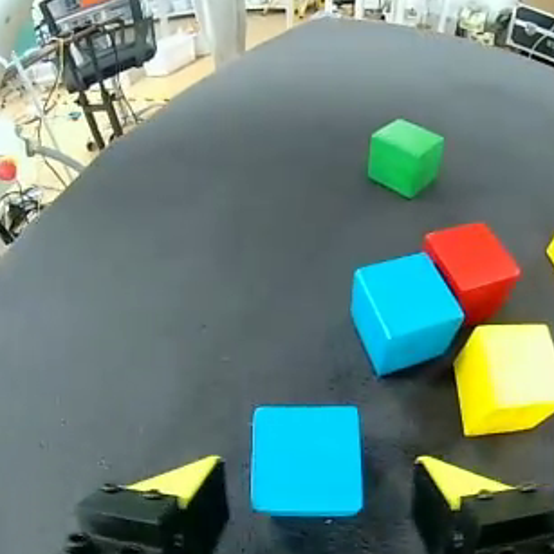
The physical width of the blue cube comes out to three centimetres.
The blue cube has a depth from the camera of ten centimetres.
